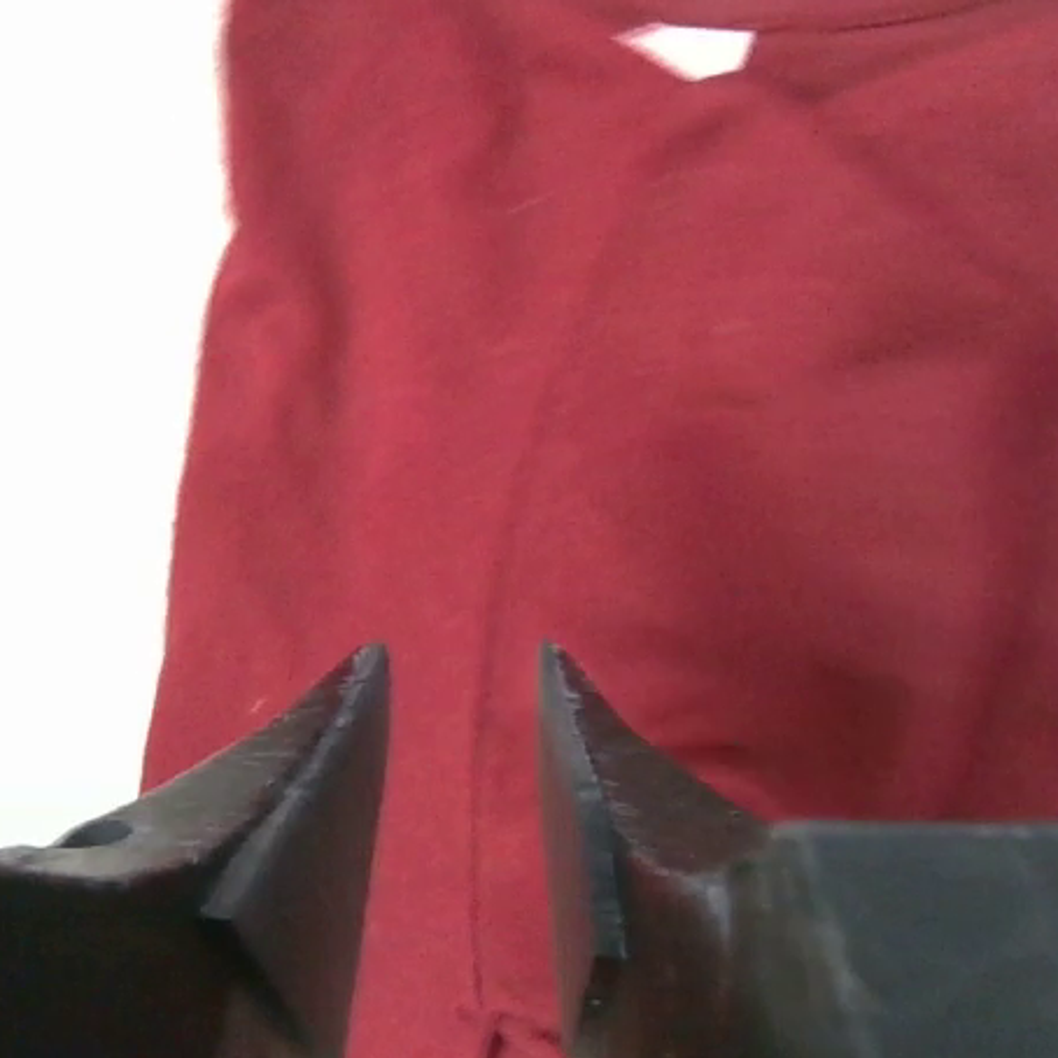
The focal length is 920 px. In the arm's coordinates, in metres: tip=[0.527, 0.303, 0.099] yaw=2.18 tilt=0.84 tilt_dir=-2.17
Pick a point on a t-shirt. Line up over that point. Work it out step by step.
T-shirt: at (781, 385)
Spot straight below the gripper: (580, 604)
Error right in the image ~ 0.043 m
Error up in the image ~ 0.049 m
Image right, in the arm's axes = (cos(yaw), sin(yaw)) = (cos(2.18), sin(2.18)) = (-0.572, 0.820)
Image up, in the arm's axes = (-sin(yaw), cos(yaw)) = (-0.820, -0.572)
Move = error right * image right + error up * image up = 0.043 * (-0.572, 0.820) + 0.049 * (-0.820, -0.572) = (-0.065, 0.007) m
Goal = tip + move = (0.527, 0.303) + (-0.065, 0.007) = (0.462, 0.310) m
Distance to move = sqrt((-0.065)**2 + 0.007**2) = 0.065 m
Lined up before the move (within 0.02 m)? 0.065 >= 0.02, so no
